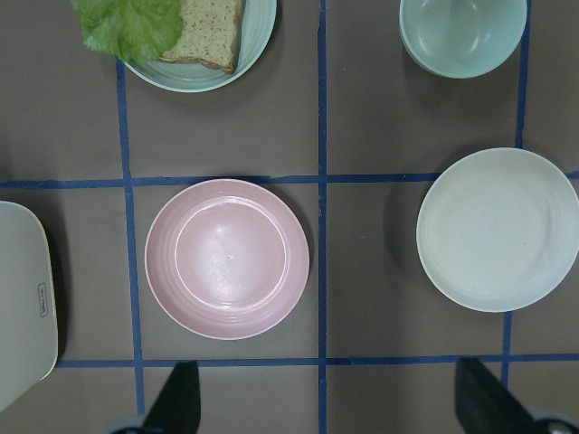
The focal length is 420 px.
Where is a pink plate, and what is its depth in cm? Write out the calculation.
Pixel: (226, 259)
Edges: (145, 259), (309, 259)
Size in pixels = 309 - 145 = 164 px
Physical size ≈ 20.8 cm
Distance = focal length × physical size / size in pixels = 420 × 20.8 / 164 = 53.3 cm
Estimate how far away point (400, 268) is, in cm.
54.0
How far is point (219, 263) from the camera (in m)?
0.540
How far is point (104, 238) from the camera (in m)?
0.538
